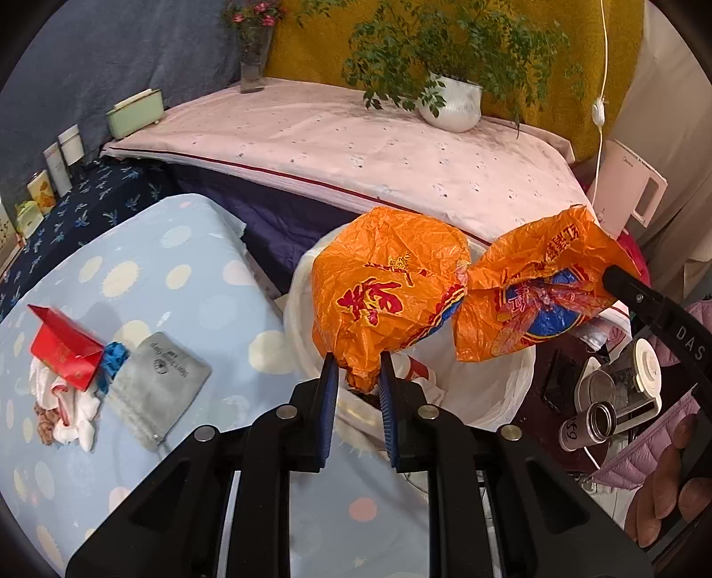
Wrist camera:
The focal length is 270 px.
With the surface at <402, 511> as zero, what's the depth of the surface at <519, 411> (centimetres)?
31.2
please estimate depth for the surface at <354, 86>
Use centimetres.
81.7
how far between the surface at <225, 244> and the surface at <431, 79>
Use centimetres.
55.5
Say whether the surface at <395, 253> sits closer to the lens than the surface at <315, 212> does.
Yes
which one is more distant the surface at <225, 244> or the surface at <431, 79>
surface at <431, 79>
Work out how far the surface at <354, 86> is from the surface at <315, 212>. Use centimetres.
63.0
